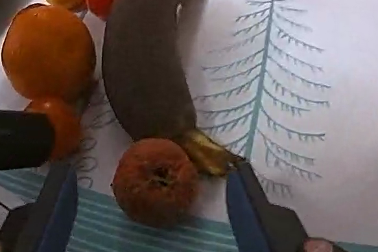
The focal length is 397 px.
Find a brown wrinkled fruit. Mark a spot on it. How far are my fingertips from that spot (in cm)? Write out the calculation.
Where the fingertips would meet: at (154, 178), depth ≈ 12.9 cm
Brown wrinkled fruit: at (156, 183), depth ≈ 13.1 cm
Forward = object depth − fingertip depth = 13.1 − 12.9 = 0.2 cm
Right of the fingertips ≈ 0.1 cm
Down from the fingertips ≈ 0.3 cm
Total distance = √(forward² + right² + down²) = √(0.2² + 0.1² + 0.3²) = 0.4 cm
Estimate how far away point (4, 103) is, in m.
0.204
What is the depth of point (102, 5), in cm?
21.9
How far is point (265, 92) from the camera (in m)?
0.177
